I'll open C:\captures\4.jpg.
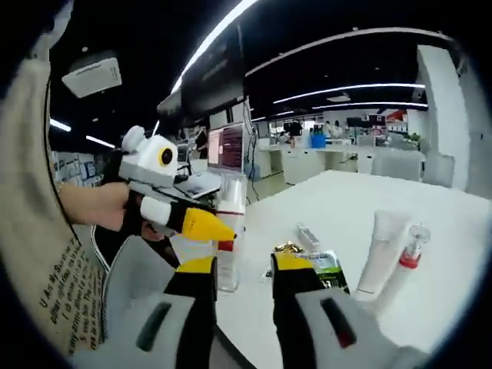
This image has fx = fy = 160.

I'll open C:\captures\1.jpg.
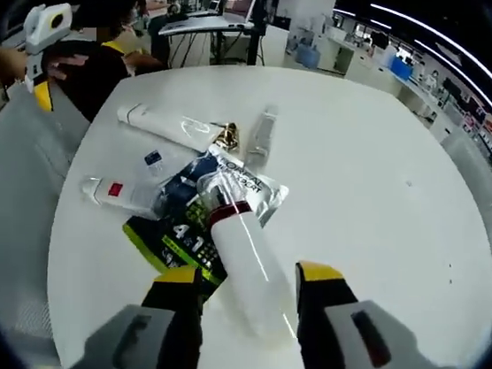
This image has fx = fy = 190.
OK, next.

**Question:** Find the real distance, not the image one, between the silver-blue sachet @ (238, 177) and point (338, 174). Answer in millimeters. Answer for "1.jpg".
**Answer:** about 145 millimetres

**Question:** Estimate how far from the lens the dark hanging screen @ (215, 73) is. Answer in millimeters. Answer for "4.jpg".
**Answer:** about 557 millimetres

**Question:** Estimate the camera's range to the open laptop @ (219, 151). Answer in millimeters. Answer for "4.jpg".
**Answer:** about 838 millimetres

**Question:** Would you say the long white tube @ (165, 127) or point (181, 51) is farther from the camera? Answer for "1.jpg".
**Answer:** point (181, 51)

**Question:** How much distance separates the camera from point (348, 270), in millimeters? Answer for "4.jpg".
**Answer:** about 269 millimetres

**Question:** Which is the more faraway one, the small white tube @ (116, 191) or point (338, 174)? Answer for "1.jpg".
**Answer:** point (338, 174)

